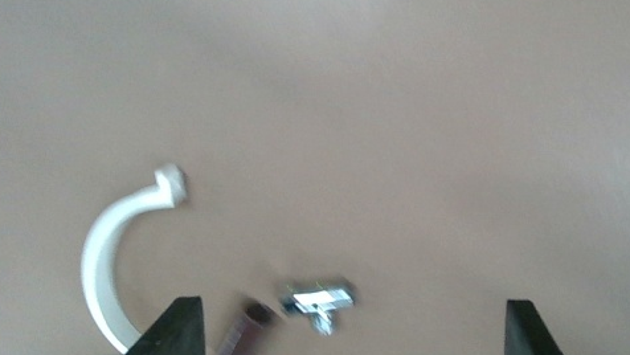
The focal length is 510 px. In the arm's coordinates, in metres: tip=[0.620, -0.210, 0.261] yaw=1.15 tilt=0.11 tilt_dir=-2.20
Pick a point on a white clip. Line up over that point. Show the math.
White clip: pixel (110, 269)
Where the gripper would land: (410, 188)
Offset right in the image ~ -0.277 m
Offset up in the image ~ -0.076 m
Image right, in the arm's axes = (cos(yaw), sin(yaw)) = (cos(1.15), sin(1.15)) = (0.408, 0.913)
Image up, in the arm's axes = (-sin(yaw), cos(yaw)) = (-0.913, 0.408)
Move = offset right * image right + offset up * image up = -0.277 * (0.408, 0.913) + (-0.076) * (-0.913, 0.408) = (-0.044, -0.284) m
New position = tip + move = (0.620, -0.210) + (-0.044, -0.284) = (0.576, -0.494) m
Length of the move = sqrt((-0.044)**2 + (-0.284)**2) = 0.287 m
Lined up before the move (within 0.02 m)? 0.287 >= 0.02, so no
